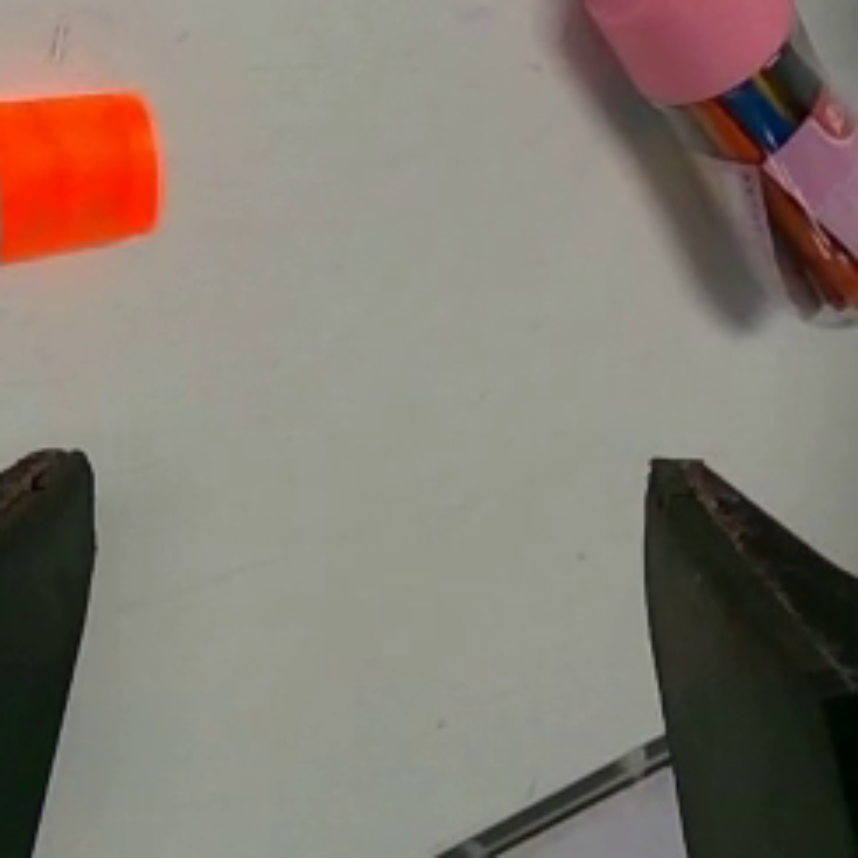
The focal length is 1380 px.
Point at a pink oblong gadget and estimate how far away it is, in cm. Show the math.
Location: (691, 5)
Edges: (694, 145), (821, 63)
Span in the image = √((821 - 694)² + (145 - 63)²) = 151 px
True span ≈ 3.6 cm
Distance from the camera = focal length · true span / span in the image = 1380 · 3.6 / 151 = 32.9 cm
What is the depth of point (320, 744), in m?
0.315
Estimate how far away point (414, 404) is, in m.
0.319
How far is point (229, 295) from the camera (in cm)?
27.8
